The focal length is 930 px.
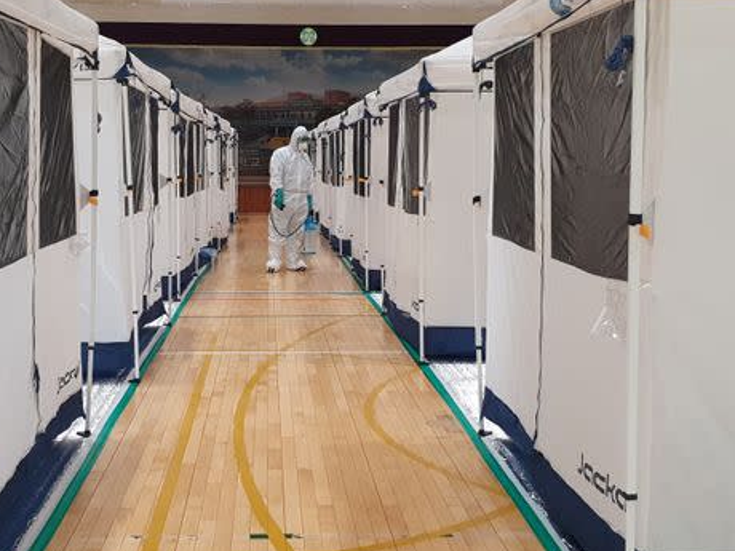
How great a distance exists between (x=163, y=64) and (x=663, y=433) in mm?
21634

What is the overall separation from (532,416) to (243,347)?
11.6 ft

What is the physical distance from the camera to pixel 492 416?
190 inches

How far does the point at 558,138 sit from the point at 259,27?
15.2 meters

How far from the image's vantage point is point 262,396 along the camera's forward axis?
5777 mm

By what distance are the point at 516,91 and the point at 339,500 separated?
2026 mm

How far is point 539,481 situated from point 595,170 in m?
1.44

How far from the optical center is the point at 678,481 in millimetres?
2945

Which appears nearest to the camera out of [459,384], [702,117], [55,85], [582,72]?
[702,117]

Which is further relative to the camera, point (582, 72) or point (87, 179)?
point (87, 179)

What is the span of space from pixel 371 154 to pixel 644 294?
6.86 metres

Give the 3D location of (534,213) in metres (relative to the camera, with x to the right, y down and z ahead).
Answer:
(0.71, -0.27, 4.03)

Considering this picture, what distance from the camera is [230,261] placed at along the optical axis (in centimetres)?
1338

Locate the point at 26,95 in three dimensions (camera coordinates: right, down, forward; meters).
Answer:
(-1.38, -0.73, 3.66)

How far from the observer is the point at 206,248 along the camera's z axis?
42.5 feet

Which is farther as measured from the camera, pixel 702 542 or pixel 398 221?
pixel 398 221

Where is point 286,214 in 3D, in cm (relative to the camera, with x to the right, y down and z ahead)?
(-103, -77, 1173)

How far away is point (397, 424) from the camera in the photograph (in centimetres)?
526

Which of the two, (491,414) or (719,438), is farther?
(491,414)

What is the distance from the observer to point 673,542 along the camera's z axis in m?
2.97

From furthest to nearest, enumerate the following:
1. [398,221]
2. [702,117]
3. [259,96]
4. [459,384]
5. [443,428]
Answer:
[259,96] > [398,221] > [459,384] > [443,428] > [702,117]

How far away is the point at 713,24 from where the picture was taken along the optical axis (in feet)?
9.07

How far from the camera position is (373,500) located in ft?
13.6
